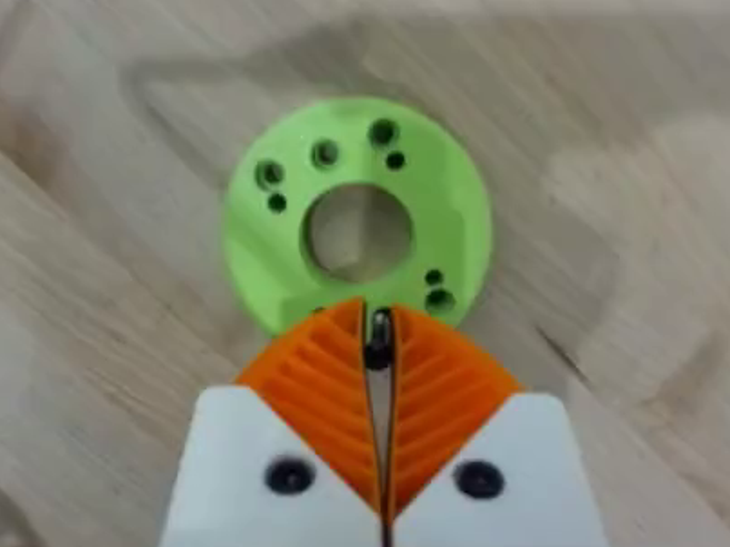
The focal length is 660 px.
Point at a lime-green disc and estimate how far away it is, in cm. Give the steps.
Pixel: (348, 142)
Edges: (226, 220), (488, 207)
Apparent size = sqrt((488 - 226)^2 + (220 - 207)^2) = 262 px
True size ≈ 8.4 cm
Depth = focal length * true size / apparent size = 660 * 8.4 / 262 = 21.2 cm
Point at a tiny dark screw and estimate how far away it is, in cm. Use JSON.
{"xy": [288, 471], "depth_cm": 14.6}
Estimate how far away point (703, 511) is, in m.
0.266
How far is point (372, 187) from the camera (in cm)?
22.7
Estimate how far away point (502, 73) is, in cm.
21.9
